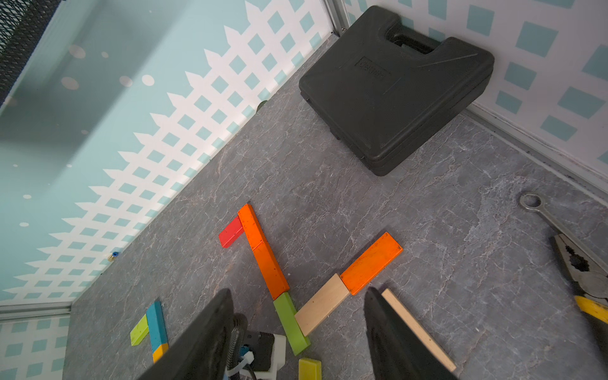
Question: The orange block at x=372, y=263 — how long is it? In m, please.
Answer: ~0.090 m.

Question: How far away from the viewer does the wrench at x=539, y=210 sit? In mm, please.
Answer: ~232 mm.

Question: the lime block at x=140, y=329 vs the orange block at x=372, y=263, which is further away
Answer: The lime block.

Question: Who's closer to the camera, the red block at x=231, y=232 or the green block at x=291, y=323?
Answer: The green block.

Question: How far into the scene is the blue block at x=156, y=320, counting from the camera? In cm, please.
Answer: ~46.0 cm.

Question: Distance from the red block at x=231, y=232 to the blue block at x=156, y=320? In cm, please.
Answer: ~25.1 cm.

